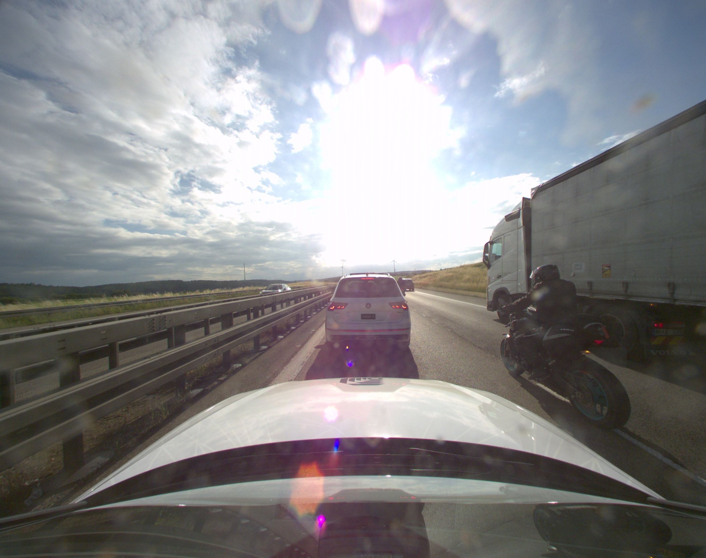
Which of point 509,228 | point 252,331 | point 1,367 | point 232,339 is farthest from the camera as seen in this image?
point 509,228

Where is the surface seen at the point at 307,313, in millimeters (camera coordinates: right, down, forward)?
(-2548, 1822, 13442)

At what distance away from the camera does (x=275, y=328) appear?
7.66 metres

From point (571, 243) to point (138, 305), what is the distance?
24.7m

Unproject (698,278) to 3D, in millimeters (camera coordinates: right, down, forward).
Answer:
(4798, 15, 3719)

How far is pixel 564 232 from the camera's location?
618cm

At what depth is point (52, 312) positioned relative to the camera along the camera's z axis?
13.9 metres

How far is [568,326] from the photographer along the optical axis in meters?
2.75

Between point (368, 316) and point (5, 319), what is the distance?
1809 centimetres

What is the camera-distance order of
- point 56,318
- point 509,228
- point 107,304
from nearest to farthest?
point 509,228 → point 56,318 → point 107,304

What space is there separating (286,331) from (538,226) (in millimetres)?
7891

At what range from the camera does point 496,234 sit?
9.46 metres

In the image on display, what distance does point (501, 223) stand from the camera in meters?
9.27

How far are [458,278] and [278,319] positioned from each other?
49.8 metres

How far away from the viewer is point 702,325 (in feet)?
14.1

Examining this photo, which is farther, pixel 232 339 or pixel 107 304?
pixel 107 304

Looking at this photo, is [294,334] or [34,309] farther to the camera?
[34,309]

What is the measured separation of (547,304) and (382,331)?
2784 mm

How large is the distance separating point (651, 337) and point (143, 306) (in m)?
25.0

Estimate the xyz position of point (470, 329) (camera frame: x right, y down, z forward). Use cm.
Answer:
(328, 150, 770)

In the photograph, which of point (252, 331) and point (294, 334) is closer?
point (252, 331)

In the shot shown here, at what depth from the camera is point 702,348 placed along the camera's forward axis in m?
5.11

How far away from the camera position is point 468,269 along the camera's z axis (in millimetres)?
59823
